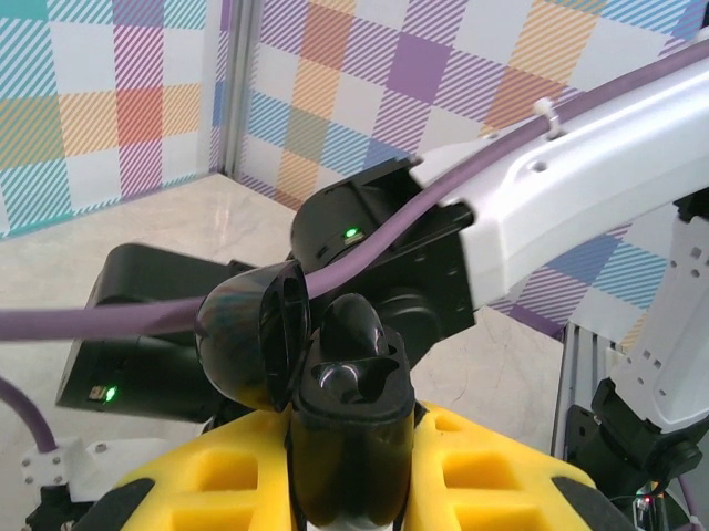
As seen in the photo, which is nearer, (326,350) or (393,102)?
(326,350)

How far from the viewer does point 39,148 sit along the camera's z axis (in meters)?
0.583

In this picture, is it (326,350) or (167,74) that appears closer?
(326,350)

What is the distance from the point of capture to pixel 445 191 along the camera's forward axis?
0.570 ft

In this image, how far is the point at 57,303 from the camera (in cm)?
49.6

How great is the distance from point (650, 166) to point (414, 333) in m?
0.124

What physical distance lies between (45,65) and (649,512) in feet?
2.883

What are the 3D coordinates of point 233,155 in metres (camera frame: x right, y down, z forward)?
(-0.243, -0.236, 0.918)

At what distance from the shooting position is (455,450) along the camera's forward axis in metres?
0.068

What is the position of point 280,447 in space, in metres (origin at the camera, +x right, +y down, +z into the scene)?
(-0.011, 0.029, 0.070)

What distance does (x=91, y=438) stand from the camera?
1.242ft

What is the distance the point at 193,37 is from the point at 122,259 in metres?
0.702

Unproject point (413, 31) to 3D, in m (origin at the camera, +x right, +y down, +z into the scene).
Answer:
(0.104, -0.373, 0.683)

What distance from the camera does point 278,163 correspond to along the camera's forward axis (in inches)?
35.39

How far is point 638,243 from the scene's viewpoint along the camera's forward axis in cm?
65.1

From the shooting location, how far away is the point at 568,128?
180mm

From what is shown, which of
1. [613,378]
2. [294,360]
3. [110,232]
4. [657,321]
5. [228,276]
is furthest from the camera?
[110,232]

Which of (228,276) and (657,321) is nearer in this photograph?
(228,276)

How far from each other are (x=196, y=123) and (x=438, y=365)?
623 millimetres

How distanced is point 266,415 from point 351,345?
0.020 metres

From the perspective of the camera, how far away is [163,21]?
0.666m

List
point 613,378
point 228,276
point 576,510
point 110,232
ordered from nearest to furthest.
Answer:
point 576,510 → point 228,276 → point 613,378 → point 110,232
